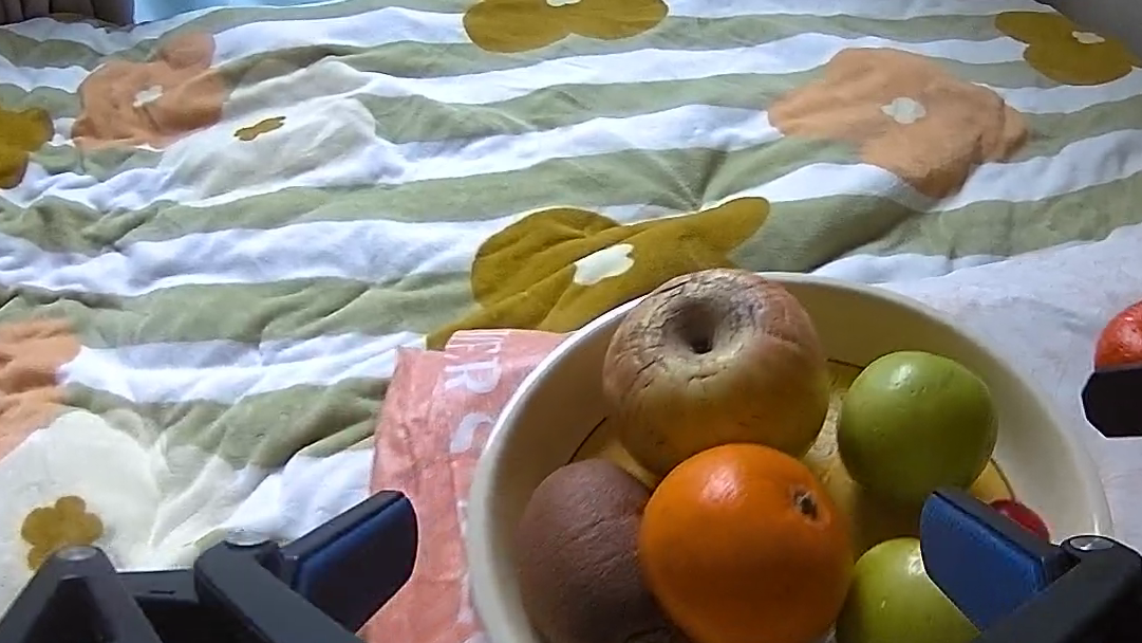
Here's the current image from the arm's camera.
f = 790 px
**Does the glossy round orange at 745,552 measure wider than 7.1 cm?**
No

**Does the glossy round orange at 745,552 have to move left or right to be centred horizontally in the picture?**
Left

